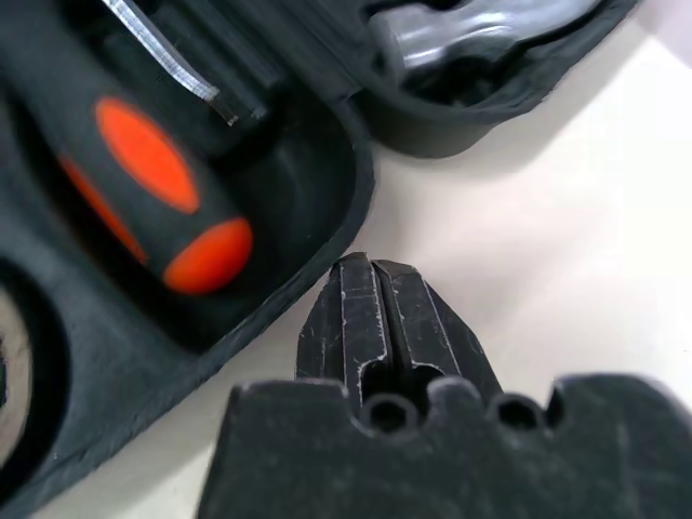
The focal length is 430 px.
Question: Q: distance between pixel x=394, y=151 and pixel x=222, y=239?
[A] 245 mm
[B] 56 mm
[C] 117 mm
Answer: B

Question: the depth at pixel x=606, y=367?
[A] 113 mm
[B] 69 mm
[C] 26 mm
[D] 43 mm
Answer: A

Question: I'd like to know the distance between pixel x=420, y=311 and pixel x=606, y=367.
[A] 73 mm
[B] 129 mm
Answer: A

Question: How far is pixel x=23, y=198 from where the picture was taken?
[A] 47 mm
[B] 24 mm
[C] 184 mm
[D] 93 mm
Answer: D

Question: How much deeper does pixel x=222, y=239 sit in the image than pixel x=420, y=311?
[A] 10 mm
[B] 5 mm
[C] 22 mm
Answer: C

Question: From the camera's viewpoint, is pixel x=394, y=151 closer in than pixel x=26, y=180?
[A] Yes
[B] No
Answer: B

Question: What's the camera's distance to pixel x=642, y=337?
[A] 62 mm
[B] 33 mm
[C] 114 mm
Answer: C

